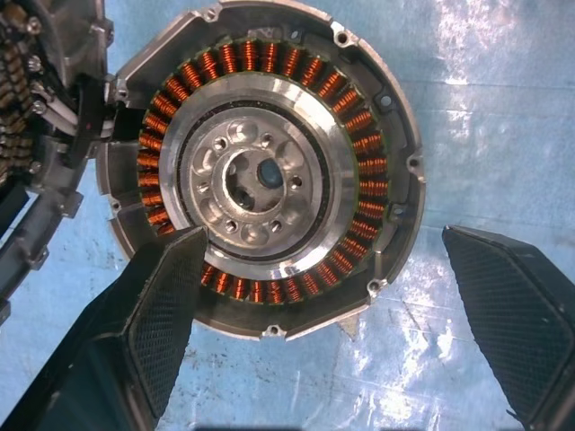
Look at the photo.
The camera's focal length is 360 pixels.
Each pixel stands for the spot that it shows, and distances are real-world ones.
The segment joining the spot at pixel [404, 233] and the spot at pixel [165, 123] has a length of 0.08 m.
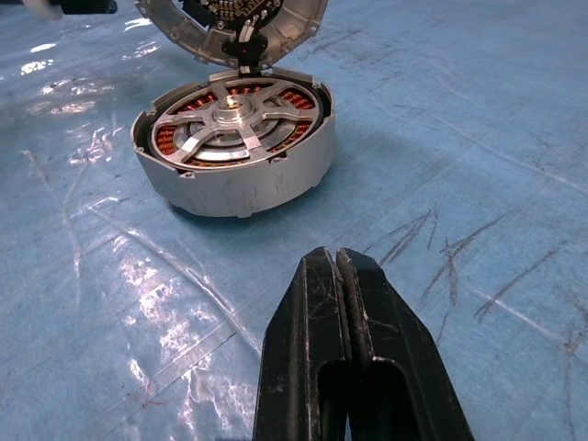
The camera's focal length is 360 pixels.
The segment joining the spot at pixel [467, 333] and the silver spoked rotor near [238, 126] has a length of 0.12 m.
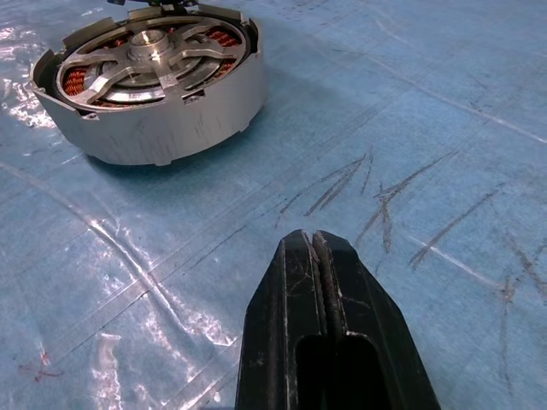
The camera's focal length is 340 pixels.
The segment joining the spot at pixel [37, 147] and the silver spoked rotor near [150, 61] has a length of 0.08 m.
